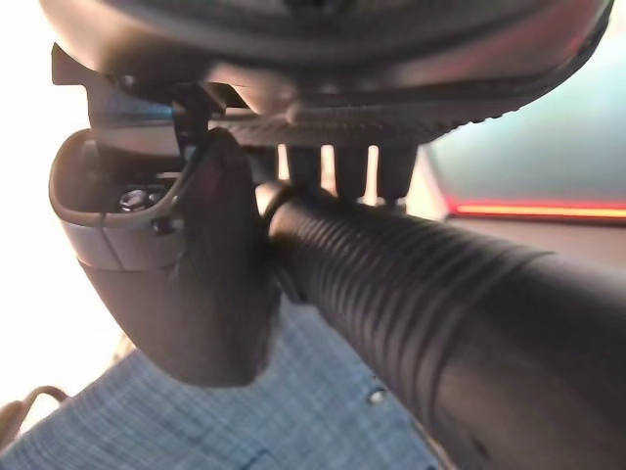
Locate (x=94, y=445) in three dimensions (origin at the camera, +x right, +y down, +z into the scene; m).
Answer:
(-0.084, 0.077, 0.113)

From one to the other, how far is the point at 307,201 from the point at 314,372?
109 mm

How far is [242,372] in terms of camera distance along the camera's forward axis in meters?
0.082

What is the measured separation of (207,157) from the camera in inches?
2.42

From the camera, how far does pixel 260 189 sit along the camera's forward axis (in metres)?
0.102

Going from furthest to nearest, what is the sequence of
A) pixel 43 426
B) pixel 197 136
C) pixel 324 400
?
pixel 324 400
pixel 43 426
pixel 197 136

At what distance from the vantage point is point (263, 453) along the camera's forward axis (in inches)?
5.88

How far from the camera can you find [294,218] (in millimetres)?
86

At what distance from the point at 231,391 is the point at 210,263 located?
0.100 meters

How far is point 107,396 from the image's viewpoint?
114 mm

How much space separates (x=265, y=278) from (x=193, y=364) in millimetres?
29

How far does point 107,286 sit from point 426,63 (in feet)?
0.241

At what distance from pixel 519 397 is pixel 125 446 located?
14.3cm

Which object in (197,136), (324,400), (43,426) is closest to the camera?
(197,136)

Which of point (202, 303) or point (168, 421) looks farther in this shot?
point (168, 421)

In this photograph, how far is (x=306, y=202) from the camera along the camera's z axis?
88 millimetres

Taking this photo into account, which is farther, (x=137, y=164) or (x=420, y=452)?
(x=420, y=452)

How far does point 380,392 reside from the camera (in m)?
0.182

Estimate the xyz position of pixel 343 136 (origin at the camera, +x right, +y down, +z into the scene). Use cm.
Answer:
(0.8, -2.7, 7.4)

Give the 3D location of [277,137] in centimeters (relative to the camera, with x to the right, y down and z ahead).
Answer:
(-1.0, -3.0, 8.3)

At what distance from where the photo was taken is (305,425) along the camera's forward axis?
6.31 inches

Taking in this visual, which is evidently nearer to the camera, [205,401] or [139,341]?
[139,341]

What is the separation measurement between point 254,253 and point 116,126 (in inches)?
1.62
